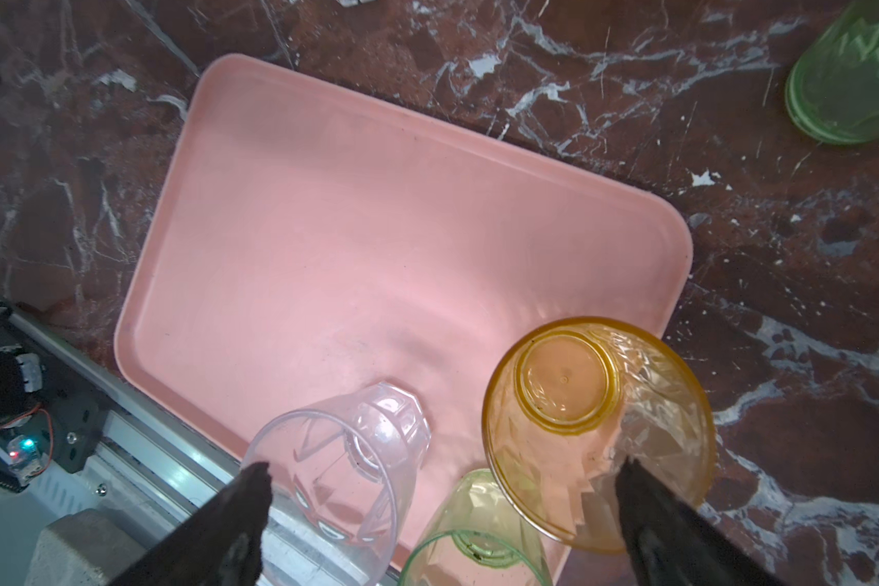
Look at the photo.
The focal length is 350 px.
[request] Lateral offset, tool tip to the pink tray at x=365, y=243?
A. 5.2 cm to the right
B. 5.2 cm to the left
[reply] B.
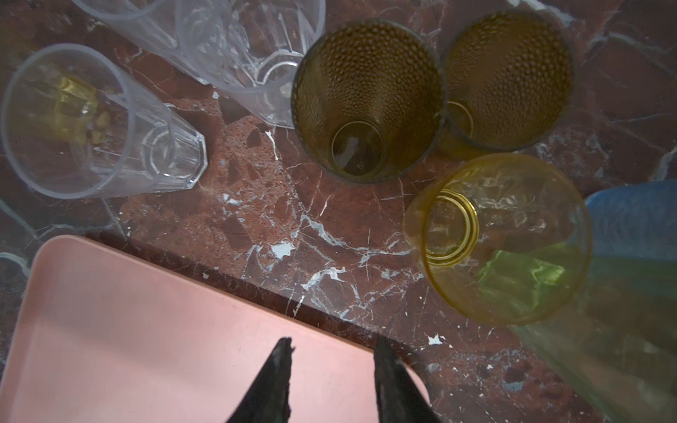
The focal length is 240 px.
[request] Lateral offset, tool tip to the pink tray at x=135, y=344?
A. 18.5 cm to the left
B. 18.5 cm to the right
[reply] A.
